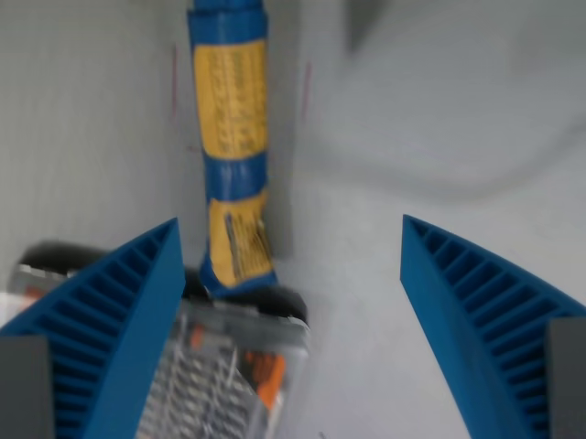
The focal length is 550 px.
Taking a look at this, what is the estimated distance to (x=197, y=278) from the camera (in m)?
0.32

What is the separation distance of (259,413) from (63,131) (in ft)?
0.63

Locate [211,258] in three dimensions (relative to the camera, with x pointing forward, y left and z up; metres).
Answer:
(0.288, 0.044, -0.017)

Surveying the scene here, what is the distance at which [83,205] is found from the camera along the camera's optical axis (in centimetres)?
30.4

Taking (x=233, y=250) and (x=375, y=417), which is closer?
(x=233, y=250)

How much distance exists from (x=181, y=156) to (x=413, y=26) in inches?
5.24

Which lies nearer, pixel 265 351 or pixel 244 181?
pixel 244 181

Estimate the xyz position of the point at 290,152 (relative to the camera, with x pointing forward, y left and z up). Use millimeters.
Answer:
(292, 3, 39)

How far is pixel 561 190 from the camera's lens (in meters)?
0.30

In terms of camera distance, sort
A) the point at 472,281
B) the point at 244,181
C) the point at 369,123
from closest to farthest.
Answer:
the point at 472,281
the point at 244,181
the point at 369,123

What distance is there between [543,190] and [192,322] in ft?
0.68

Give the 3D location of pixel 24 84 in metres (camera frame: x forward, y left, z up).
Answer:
(0.277, 0.135, 0.070)

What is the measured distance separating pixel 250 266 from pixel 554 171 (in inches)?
6.67

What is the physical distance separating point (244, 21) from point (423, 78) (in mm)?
97

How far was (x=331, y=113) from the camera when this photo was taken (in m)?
0.28

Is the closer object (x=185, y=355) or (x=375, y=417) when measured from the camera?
(x=185, y=355)

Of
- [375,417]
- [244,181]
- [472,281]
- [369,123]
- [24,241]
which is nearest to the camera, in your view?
[472,281]

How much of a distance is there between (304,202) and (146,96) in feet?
0.32

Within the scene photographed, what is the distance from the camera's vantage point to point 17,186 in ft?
0.98

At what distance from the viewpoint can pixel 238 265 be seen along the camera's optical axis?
0.28 m

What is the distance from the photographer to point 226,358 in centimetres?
32.0

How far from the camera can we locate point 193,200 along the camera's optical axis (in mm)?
303

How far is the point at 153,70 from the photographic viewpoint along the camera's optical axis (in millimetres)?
274
